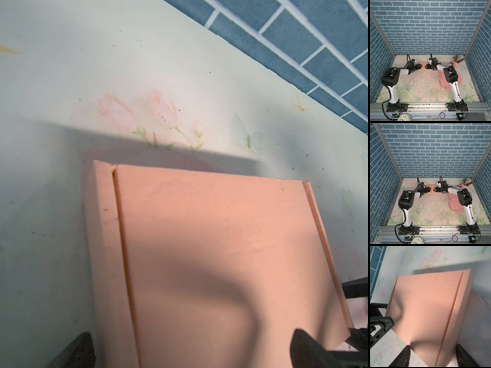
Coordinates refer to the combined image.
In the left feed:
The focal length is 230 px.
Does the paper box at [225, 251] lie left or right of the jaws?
It's right for the paper box at [225, 251].

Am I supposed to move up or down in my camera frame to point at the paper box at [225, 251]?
Up, in its own frame.

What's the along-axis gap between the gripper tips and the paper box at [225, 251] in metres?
0.027 m more.

